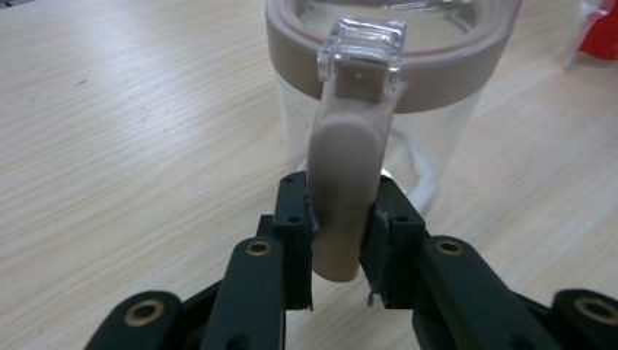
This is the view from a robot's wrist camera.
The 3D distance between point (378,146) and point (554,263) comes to 12.4 centimetres.
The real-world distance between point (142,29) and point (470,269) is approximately 31.8 centimetres.
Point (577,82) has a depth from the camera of 22.1 centimetres.
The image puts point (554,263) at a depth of 14.2 centimetres.
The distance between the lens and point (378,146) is 7.7 centimetres.
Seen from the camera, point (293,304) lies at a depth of 7.9 centimetres.
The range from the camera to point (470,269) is 6.3 centimetres.
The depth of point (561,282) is 13.7 centimetres.
